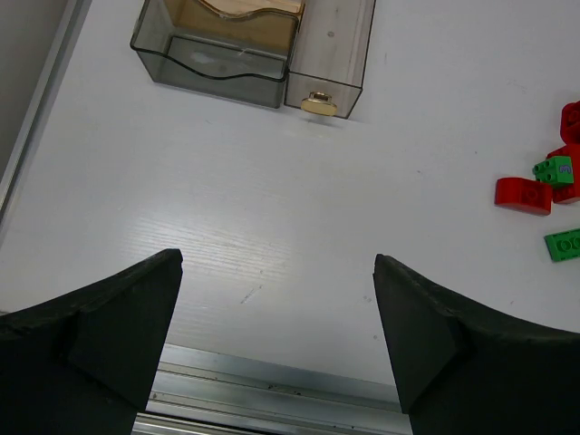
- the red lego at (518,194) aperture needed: 0.035 m
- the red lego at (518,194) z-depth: 0.396 m
